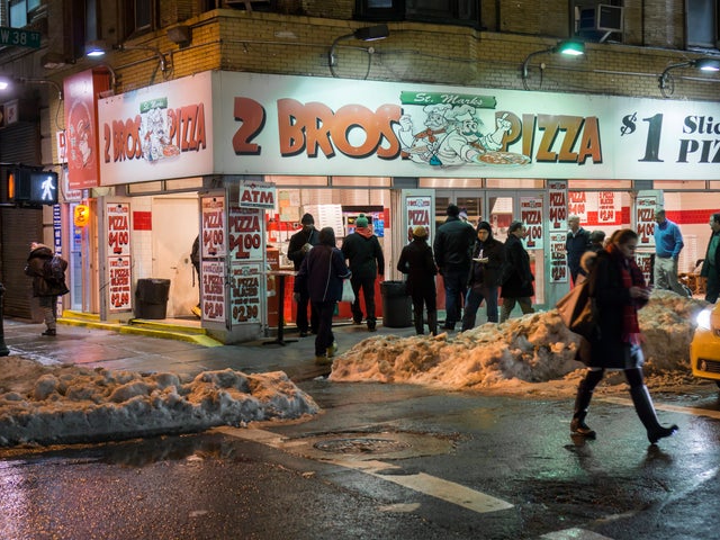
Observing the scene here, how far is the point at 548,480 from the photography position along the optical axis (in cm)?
698

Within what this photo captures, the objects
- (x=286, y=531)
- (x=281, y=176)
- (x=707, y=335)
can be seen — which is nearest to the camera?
(x=286, y=531)

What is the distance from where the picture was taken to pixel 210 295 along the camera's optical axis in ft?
53.2

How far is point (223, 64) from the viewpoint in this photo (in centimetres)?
1571

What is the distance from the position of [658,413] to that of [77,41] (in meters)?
15.2

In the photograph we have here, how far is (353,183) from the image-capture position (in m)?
17.4

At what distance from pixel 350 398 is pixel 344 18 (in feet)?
26.9

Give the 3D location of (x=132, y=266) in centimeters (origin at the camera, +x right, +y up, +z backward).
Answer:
(-436, 8, -1896)

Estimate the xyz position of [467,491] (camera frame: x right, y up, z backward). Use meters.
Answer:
(0.73, -1.50, -6.72)

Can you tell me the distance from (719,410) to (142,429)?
5.44 m

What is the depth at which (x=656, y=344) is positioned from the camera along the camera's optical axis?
11605 mm

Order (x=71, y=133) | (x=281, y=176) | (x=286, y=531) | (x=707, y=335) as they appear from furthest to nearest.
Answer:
(x=71, y=133) > (x=281, y=176) > (x=707, y=335) > (x=286, y=531)

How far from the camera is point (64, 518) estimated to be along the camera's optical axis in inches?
248

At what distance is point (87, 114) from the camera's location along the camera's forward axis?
19183 mm

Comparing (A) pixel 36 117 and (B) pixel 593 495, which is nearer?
(B) pixel 593 495

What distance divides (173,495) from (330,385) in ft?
17.2

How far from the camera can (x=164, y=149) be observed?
16.7m

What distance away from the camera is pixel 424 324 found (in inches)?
694

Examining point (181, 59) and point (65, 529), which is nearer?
point (65, 529)

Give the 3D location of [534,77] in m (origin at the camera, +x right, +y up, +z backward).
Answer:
(3.36, 3.71, -18.97)

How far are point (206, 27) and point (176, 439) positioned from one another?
9135 mm

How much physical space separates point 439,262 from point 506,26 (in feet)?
16.7
